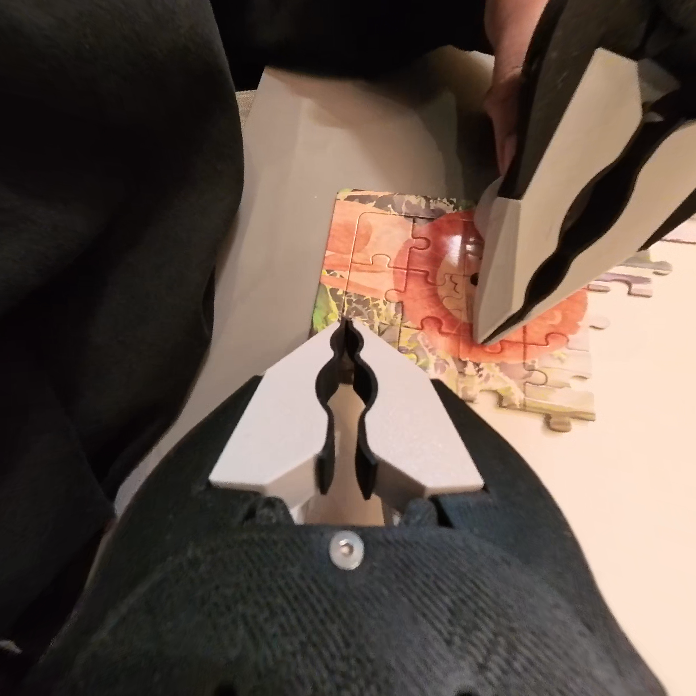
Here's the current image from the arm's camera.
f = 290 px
**The spot at pixel (98,251) closer than the spot at pixel (473,32)?**
yes

**The spot at pixel (359,141) closer than the spot at pixel (9,479)?**
no

**The spot at pixel (257,164) closer than the spot at pixel (305,323)?**
no

**Please estimate how far the spot at pixel (257,164) lies from the spot at pixel (98,251). Give it in cm. A rough figure will do.**
12 cm

**Is the spot at pixel (236,261) less than 7 cm out from the lens?**
no

